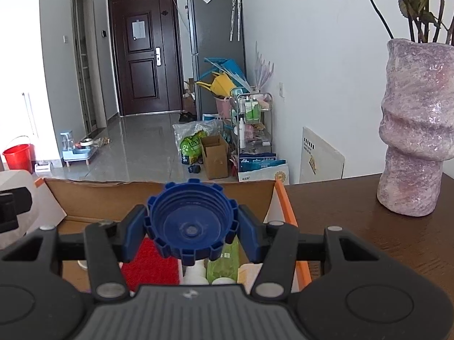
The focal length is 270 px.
If only the left half of the picture were kept, would the purple vase at pixel (419,153) be cropped out?
yes
For a time-of-flight sensor at the lens, would the blue cap at pixel (189,221) or the purple vase at pixel (419,153) return its echo earlier? Answer the purple vase at pixel (419,153) or the blue cap at pixel (189,221).
the blue cap
Suppose this photo were printed on window glass so it reads correctly from indoors. Seen from indoors, is the purple vase at pixel (419,153) to the left or right of the blue cap at pixel (189,221)?
right
If the camera may only move in a straight line, which of the purple vase at pixel (419,153) or the blue cap at pixel (189,221) is the longer trip to bump?
the purple vase
